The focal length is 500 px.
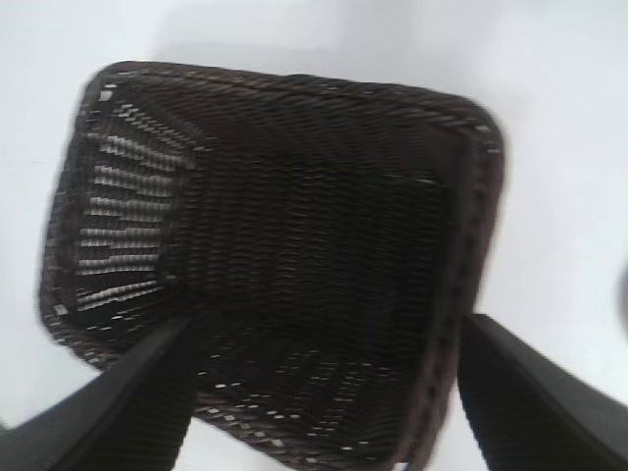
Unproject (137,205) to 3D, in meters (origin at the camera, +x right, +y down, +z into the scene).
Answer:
(-0.140, -0.014, 0.388)

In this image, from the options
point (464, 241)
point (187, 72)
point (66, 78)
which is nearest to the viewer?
point (464, 241)

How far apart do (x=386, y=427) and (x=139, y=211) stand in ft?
0.812

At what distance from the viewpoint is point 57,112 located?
0.508 metres

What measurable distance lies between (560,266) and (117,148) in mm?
306

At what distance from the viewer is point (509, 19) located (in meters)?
0.324

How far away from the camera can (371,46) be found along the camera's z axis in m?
0.365

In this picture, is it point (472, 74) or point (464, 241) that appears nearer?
point (464, 241)

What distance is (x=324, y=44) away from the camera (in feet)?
1.254

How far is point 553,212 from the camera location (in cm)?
29.7

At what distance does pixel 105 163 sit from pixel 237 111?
11.5 centimetres

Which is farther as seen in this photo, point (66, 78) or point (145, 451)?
point (66, 78)

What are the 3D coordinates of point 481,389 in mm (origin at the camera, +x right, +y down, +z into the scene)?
(34, 35, 106)

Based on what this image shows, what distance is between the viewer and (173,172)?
407 mm

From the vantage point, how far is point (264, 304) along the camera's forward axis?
1.217 feet

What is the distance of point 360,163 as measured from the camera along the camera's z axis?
13.49 inches

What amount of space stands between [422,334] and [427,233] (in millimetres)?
65

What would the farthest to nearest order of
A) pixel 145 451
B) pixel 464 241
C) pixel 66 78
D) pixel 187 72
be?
pixel 66 78 → pixel 187 72 → pixel 464 241 → pixel 145 451

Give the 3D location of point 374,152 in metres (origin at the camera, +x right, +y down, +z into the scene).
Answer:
(0.035, -0.045, 0.314)

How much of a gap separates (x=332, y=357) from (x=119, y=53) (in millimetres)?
351

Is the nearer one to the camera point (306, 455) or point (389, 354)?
point (306, 455)

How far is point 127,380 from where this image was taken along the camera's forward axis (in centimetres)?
8.9

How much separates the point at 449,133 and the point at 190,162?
9.79 inches
